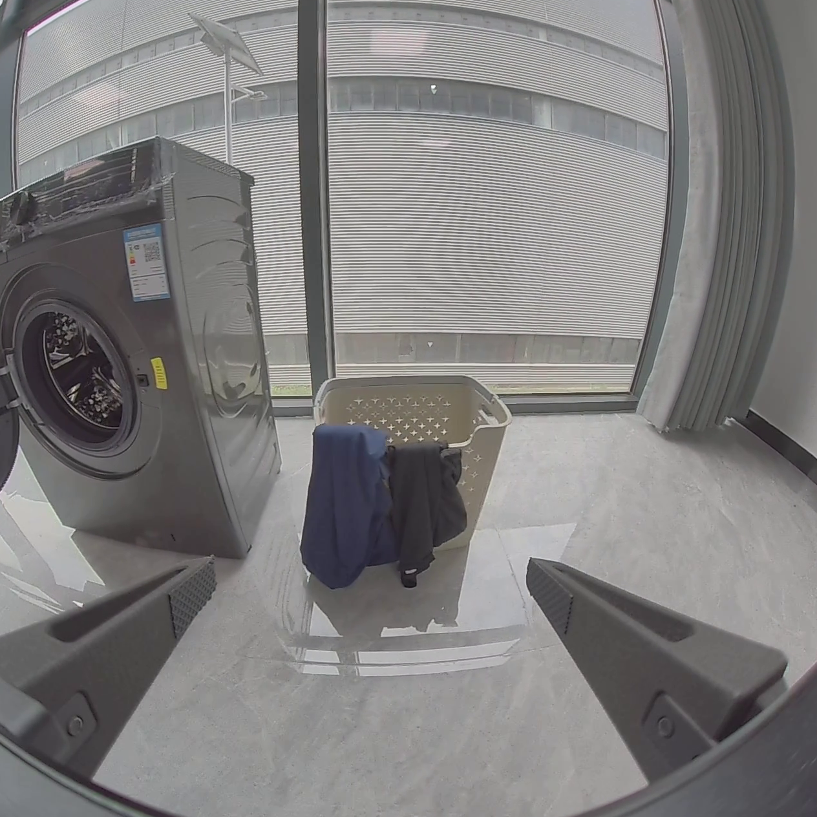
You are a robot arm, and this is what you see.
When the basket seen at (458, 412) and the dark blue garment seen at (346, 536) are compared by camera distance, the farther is the basket.
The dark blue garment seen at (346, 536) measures sixteen centimetres across.
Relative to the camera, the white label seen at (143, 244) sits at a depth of forty-one centimetres.
